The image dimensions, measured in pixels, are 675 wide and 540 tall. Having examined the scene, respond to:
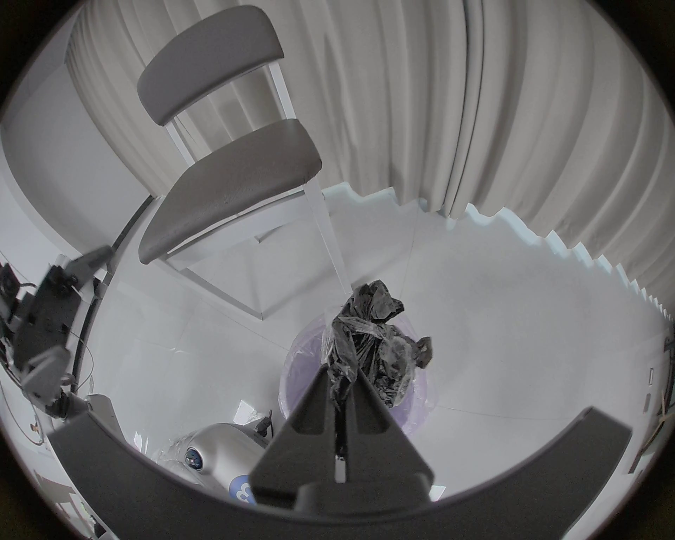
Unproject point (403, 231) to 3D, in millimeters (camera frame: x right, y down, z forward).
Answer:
(257, -147, 668)

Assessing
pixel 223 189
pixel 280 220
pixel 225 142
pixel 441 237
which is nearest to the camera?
pixel 223 189

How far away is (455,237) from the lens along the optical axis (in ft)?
1.995

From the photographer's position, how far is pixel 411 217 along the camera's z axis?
2.277 ft

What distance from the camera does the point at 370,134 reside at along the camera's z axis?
55.6 centimetres

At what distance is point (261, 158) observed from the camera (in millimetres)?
258

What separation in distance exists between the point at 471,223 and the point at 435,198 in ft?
0.638

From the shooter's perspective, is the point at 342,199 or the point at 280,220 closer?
the point at 280,220

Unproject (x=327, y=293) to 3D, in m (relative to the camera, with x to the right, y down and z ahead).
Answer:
(-0.030, 0.080, 0.607)

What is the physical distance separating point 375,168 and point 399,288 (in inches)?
19.54

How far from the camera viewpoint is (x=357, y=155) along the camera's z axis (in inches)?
24.20

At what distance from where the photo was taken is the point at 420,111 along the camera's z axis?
41.0 centimetres

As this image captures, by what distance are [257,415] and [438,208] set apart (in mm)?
967

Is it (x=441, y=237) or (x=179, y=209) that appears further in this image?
(x=441, y=237)

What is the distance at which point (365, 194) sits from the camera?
77.7 cm

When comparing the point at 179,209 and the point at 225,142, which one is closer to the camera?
the point at 179,209

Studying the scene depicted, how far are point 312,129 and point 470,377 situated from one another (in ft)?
3.271

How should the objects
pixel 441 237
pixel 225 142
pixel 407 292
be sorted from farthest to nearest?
pixel 225 142 → pixel 441 237 → pixel 407 292

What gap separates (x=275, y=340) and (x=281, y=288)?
0.192 metres

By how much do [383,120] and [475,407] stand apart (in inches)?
36.96

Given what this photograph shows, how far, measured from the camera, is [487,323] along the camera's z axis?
1.448 ft

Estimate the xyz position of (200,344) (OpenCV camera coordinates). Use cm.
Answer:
(-55.0, 30.3, 59.9)

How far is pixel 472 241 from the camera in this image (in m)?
0.585
